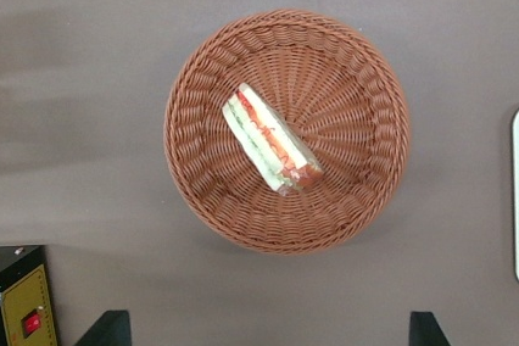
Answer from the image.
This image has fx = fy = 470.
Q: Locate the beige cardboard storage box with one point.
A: Not in frame.
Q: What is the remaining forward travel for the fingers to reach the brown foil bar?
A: No brown foil bar visible.
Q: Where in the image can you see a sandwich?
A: 271,139
